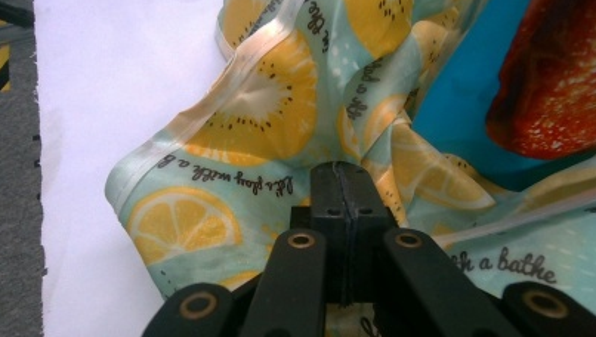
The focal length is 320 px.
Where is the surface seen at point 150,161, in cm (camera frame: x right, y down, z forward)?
(-4.0, -0.2, 8.7)

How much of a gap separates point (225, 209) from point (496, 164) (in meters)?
0.080

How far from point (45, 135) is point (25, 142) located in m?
0.936

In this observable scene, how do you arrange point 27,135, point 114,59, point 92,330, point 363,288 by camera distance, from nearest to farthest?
point 363,288 → point 92,330 → point 114,59 → point 27,135

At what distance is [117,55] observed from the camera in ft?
0.503

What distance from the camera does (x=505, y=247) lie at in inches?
3.42

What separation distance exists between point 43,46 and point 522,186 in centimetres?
21.0

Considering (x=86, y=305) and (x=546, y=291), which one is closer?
(x=546, y=291)

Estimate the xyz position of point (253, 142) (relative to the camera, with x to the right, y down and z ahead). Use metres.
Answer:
(-0.012, -0.007, 0.091)

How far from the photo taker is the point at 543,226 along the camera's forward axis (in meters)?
0.086

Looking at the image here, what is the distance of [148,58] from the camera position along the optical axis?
0.152 metres

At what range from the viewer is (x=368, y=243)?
0.076 m

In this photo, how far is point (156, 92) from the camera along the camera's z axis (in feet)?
0.469

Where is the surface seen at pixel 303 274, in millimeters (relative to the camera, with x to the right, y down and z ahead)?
(1, 20, 60)

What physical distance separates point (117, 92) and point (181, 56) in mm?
33

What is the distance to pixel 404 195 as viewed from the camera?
0.322 ft

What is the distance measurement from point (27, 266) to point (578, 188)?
949 millimetres

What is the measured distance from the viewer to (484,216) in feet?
0.304

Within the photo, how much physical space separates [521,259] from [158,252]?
96 mm

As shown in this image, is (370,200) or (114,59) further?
(114,59)

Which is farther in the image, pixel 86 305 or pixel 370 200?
pixel 86 305

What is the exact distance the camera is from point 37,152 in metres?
0.832

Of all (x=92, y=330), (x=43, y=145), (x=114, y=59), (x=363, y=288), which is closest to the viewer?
(x=363, y=288)
